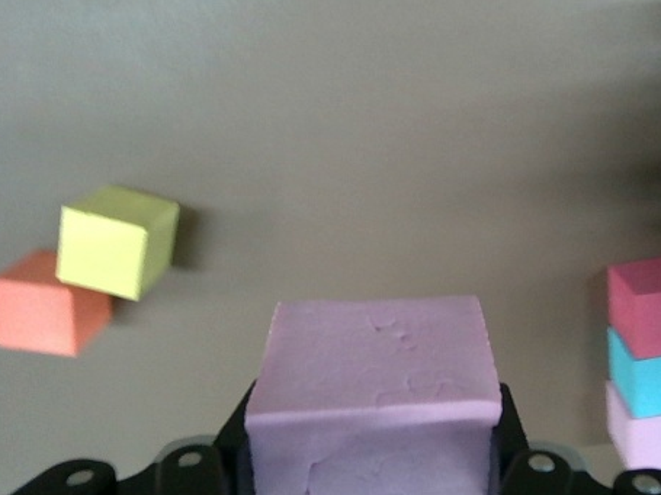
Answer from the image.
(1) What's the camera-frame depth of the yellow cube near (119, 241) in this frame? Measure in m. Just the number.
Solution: 0.411
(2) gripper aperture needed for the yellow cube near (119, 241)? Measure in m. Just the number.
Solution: 0.089
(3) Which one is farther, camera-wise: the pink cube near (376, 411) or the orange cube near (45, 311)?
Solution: orange cube
